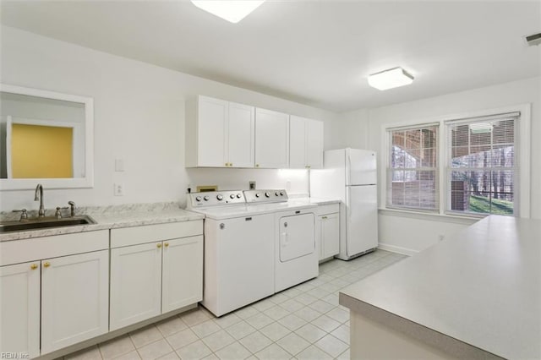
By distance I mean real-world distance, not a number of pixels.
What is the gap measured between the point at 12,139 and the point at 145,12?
4.91 feet

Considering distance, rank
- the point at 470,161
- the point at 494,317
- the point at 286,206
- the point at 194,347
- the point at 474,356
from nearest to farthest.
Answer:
the point at 474,356 → the point at 494,317 → the point at 194,347 → the point at 286,206 → the point at 470,161

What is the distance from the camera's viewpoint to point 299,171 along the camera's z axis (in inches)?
167

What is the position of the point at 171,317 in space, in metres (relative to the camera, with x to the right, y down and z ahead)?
(-0.93, 1.28, 2.38)

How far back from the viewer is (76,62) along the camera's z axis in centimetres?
231

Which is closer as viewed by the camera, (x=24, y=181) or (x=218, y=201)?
(x=24, y=181)

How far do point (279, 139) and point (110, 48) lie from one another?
2070mm

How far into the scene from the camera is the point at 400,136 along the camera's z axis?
4328 mm

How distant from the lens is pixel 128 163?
2.57m

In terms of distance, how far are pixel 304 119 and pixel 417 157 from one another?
6.48 ft

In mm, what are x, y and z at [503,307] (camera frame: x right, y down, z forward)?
(661, 361, 723)

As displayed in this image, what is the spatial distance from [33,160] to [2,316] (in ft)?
3.94

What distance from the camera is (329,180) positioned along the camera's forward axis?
13.4 feet

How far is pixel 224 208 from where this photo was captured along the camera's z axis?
9.36 feet

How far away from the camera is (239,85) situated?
11.0ft

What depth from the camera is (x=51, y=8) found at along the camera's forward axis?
184 centimetres

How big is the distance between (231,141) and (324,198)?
1888 millimetres

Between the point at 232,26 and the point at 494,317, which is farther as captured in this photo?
the point at 232,26

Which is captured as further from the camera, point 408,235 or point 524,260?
point 408,235

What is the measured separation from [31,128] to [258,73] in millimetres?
2203

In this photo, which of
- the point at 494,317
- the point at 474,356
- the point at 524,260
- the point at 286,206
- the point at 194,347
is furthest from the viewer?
the point at 286,206

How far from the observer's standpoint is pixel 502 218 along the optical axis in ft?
7.51

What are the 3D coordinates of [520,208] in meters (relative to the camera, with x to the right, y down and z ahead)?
(3.16, 0.36, 3.22)
